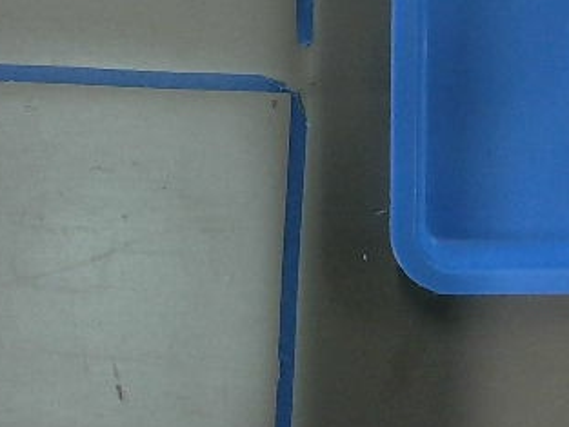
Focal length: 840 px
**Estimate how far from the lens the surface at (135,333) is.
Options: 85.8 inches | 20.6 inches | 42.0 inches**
20.6 inches

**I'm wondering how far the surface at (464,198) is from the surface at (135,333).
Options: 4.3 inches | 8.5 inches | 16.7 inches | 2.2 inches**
8.5 inches

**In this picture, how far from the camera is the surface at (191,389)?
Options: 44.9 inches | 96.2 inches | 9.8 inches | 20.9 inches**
20.9 inches

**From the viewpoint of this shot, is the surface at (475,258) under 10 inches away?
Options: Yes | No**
No

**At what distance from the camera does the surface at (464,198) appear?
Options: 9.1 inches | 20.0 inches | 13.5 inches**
20.0 inches

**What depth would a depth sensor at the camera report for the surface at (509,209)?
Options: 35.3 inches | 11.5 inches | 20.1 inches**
20.1 inches

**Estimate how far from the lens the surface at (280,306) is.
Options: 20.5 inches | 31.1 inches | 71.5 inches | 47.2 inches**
20.5 inches

